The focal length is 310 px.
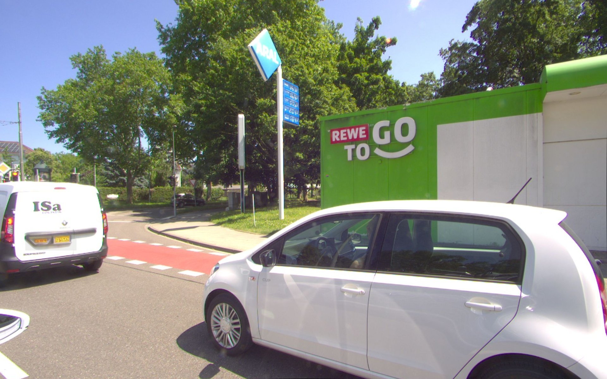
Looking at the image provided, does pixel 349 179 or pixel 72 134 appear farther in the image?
pixel 72 134

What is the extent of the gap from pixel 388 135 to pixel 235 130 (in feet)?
63.3

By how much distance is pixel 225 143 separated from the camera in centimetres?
2563

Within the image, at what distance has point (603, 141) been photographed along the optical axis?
6802mm

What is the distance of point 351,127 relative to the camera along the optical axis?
9563mm

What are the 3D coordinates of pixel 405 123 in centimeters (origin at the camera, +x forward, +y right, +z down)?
(870, 285, -194)

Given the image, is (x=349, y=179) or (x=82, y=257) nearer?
(x=82, y=257)

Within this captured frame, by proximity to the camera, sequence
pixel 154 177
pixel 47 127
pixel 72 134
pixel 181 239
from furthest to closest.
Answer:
pixel 154 177 → pixel 72 134 → pixel 47 127 → pixel 181 239

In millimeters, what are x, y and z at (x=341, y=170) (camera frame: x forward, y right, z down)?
(9919, 1213, -765)

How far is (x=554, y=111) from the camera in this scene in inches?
284

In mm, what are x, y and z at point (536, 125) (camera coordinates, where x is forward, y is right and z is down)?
(7239, 5414, -1566)

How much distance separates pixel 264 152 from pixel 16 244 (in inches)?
779

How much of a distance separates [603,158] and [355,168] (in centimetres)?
573

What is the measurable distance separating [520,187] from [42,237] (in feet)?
32.5

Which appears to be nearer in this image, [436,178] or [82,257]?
[82,257]

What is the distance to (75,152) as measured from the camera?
40.2 meters

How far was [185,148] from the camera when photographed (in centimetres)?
4307

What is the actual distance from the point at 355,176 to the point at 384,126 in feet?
5.51

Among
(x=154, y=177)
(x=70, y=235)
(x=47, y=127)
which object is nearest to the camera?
(x=70, y=235)

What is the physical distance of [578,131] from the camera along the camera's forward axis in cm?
699

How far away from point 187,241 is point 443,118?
28.6 feet

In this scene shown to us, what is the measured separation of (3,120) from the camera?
30.1 m

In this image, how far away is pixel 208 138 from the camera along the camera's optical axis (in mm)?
22326
